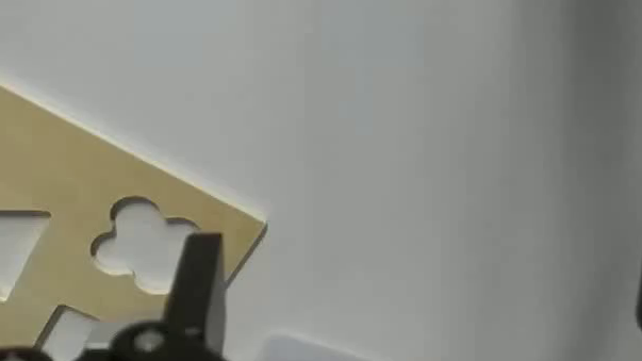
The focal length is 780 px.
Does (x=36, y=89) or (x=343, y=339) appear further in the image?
(x=343, y=339)

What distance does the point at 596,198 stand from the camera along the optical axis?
310 mm

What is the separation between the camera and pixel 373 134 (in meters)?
0.292

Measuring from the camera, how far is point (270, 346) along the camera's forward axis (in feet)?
1.100

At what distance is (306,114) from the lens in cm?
28.7

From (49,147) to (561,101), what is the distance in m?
0.190

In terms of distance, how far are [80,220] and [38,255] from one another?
24 millimetres

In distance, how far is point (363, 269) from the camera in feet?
1.047

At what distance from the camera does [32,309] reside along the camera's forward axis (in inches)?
12.52

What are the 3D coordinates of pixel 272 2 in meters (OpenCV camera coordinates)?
(-0.017, -0.061, 0.268)

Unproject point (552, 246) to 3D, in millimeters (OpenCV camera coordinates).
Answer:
(93, 26, 319)

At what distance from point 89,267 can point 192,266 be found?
0.611ft

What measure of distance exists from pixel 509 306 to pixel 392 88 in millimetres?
111

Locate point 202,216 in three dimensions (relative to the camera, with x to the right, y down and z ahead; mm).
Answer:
(-46, 14, 302)

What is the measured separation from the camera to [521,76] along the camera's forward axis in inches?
11.24

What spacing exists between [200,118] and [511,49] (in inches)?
4.52

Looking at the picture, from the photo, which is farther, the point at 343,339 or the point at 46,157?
the point at 343,339

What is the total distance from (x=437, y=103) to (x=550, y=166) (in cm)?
5.3

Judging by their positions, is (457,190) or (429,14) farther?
(457,190)

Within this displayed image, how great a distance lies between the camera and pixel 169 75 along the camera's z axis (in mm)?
277

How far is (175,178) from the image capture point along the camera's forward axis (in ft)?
0.965
